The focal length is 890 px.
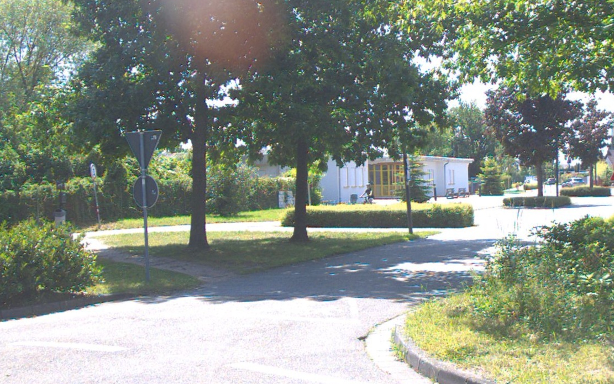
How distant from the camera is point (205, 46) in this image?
19.8 metres

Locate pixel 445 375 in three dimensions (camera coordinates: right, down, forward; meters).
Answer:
(1.20, 1.52, 7.64)

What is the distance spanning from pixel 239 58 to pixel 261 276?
537 centimetres

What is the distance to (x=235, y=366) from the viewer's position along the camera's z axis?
830 cm

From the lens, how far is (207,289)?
16080mm

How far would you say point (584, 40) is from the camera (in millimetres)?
14325

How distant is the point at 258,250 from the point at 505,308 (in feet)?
45.0

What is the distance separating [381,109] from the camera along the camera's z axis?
2433 cm

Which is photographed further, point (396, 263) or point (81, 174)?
point (81, 174)

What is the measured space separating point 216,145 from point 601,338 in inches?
782

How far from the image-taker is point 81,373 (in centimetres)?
799

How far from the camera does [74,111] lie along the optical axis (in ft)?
78.4

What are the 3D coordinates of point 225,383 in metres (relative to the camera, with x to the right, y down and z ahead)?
(-0.67, 1.53, 7.52)

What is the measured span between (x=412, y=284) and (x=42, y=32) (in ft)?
108

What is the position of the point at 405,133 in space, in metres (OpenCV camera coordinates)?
(3.08, -1.74, 27.76)

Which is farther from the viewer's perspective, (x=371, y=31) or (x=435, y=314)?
(x=371, y=31)

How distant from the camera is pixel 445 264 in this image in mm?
18558

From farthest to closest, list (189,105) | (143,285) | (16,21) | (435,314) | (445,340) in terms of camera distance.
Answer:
1. (16,21)
2. (189,105)
3. (143,285)
4. (435,314)
5. (445,340)

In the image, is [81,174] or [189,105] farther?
[81,174]

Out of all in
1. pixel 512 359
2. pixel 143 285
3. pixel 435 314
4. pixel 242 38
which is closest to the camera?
pixel 512 359

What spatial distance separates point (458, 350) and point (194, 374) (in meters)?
2.39

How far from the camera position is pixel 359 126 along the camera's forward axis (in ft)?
76.7

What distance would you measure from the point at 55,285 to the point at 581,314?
8.11 meters
